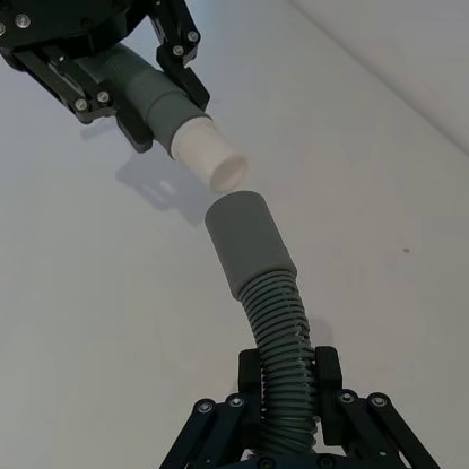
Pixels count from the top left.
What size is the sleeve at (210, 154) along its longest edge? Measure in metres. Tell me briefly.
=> Roughly 0.035m at its longest.
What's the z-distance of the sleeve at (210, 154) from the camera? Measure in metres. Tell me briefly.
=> Estimated at 0.191m.
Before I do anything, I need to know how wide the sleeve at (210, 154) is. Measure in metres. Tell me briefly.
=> 0.020m or so.
